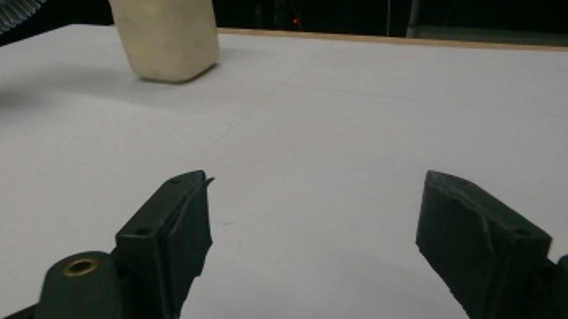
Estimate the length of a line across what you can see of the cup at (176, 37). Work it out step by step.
Actual size ≈ 9.7 cm
Opposite edges: (120, 37), (217, 37)
Size in the image = 217 - 120 = 97 px
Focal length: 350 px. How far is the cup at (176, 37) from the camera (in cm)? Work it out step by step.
Depth = focal length · actual size / size in the image = 350 · 9.7 / 97 = 35.0 cm
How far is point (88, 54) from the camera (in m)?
0.484
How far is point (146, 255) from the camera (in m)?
0.068
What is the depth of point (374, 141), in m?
0.251
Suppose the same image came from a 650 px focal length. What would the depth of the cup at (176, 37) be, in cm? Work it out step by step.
Depth = focal length · actual size / size in the image = 650 · 9.7 / 97 = 65.0 cm
